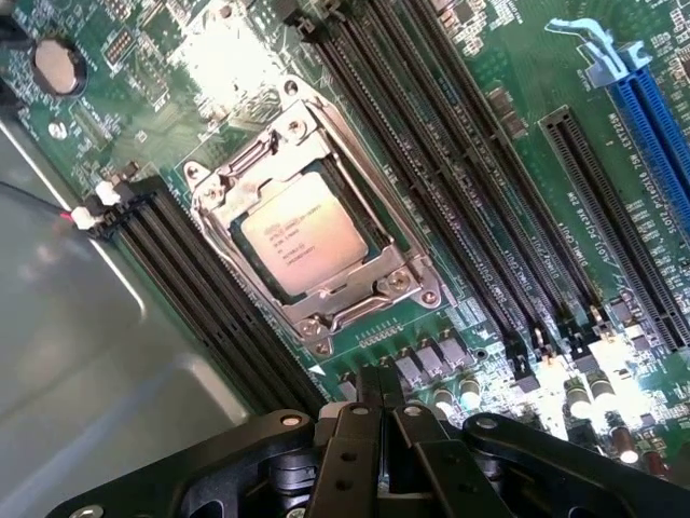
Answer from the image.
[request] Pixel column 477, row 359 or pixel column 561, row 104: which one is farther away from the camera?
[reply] pixel column 477, row 359
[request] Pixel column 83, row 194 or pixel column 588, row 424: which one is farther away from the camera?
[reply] pixel column 83, row 194
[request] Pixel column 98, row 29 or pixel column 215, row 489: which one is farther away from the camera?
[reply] pixel column 98, row 29
